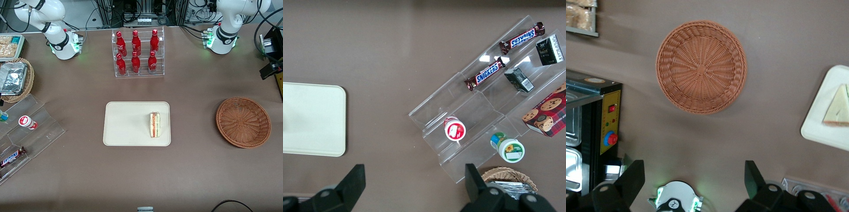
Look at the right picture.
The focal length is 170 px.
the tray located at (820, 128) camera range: 0.604 meters
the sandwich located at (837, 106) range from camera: 0.576 meters
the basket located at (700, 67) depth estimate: 0.581 meters
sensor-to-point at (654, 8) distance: 0.558 meters
